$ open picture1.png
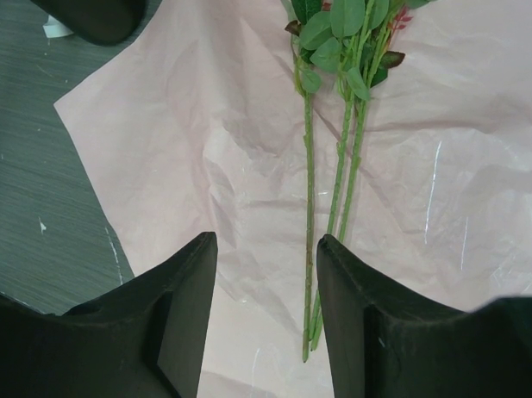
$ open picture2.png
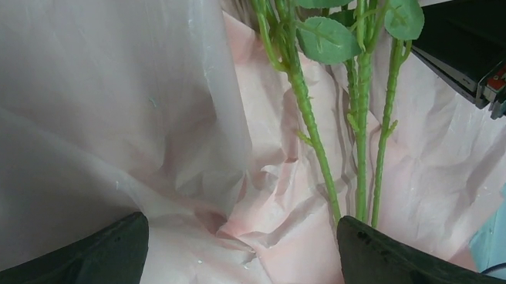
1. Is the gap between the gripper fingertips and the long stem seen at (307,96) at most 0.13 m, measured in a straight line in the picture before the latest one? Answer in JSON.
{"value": false}
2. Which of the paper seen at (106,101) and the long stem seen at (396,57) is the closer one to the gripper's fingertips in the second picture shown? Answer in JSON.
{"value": "paper"}
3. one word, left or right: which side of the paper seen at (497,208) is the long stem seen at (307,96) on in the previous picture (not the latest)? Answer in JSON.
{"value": "left"}
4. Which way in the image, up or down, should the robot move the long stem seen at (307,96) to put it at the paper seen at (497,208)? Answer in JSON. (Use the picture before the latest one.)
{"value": "down"}
